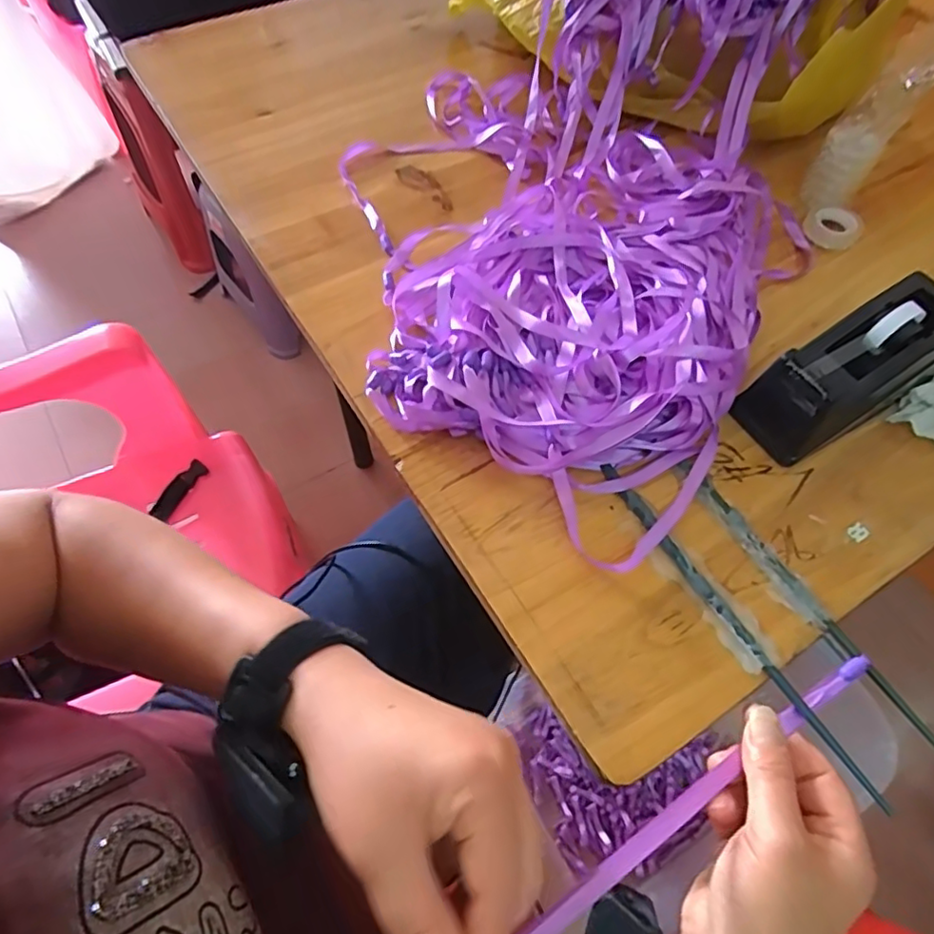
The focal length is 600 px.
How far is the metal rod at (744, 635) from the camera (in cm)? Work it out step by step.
Opposite edges: (602, 465), (888, 812)
Physical span ≈ 26.6 cm
Span in pixels = √((888 − 602)² + (812 − 465)²) = 450 px
Distance from the camera = focal length × physical span ÷ span in pixels = 600 × 26.6 ÷ 450 = 35.5 cm
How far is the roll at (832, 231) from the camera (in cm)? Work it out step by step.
Opposite edges: (802, 224), (862, 224)
Physical span ≈ 5.3 cm
Span in pixels = 862 − 802 = 60 px
Distance from the camera = focal length × physical span ÷ span in pixels = 600 × 5.3 ÷ 60 = 53.0 cm
